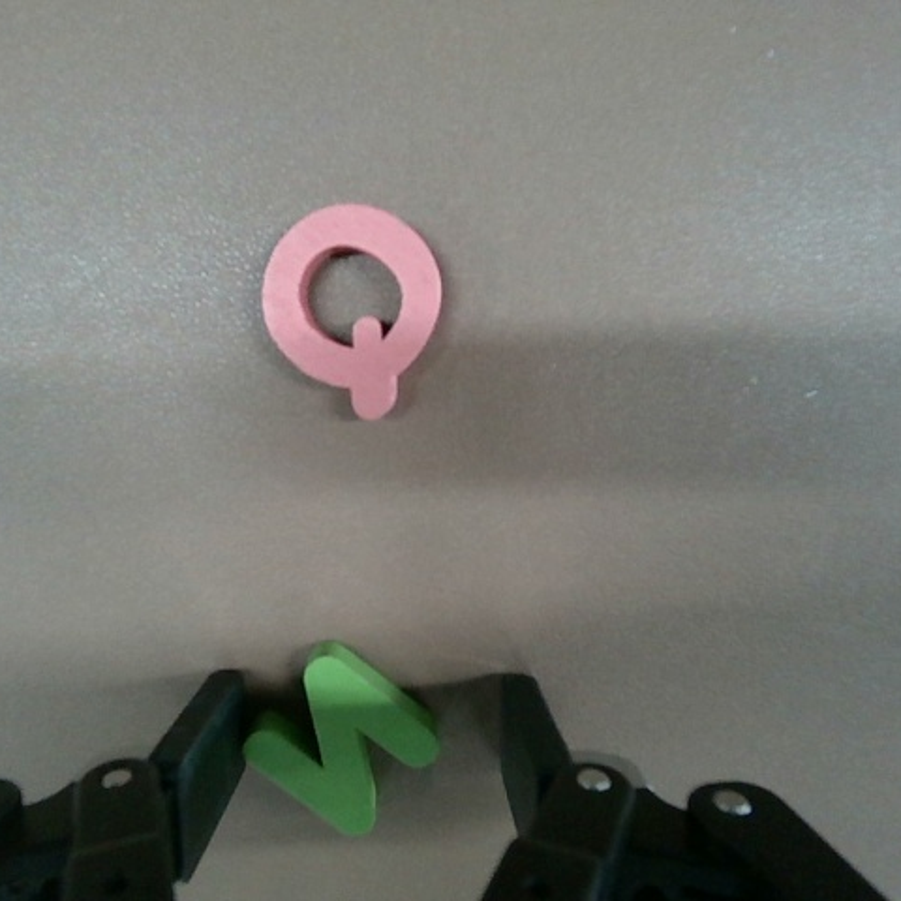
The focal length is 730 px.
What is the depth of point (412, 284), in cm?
13.3
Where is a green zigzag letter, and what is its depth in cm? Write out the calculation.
Position in the image: (342, 742)
Endpoints: (299, 800), (391, 682)
Size in the image = √((391 - 299)² + (800 - 682)²) = 150 px
Physical size ≈ 3.1 cm
Distance from the camera = focal length × physical size / size in the image = 730 × 3.1 / 150 = 15.1 cm
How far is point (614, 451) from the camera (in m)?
0.14
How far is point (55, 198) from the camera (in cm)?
13.9
